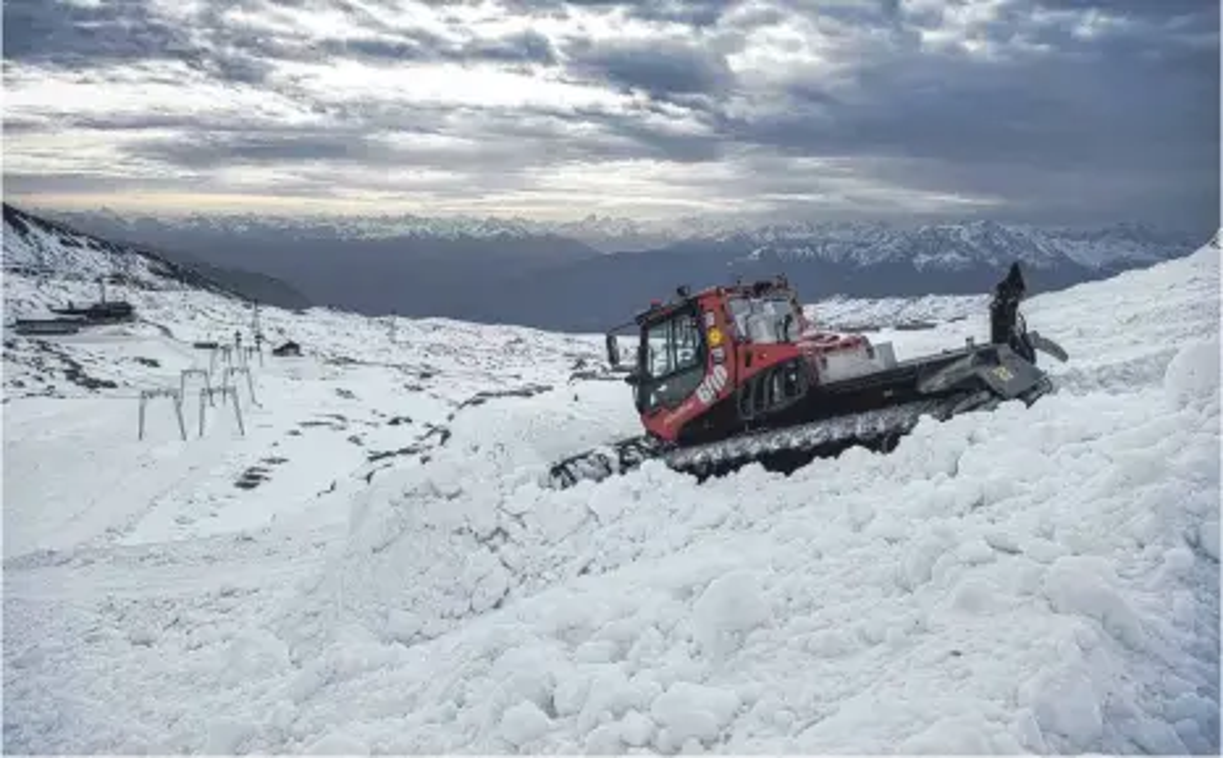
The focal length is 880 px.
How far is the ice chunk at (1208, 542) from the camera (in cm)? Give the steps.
Endpoints: (1215, 515), (1215, 563)
Real span ≈ 35.4 cm
Span in pixels = 563 - 515 = 48 px
Distance = focal length · real span / span in pixels = 880 · 35.4 / 48 = 649.0 cm
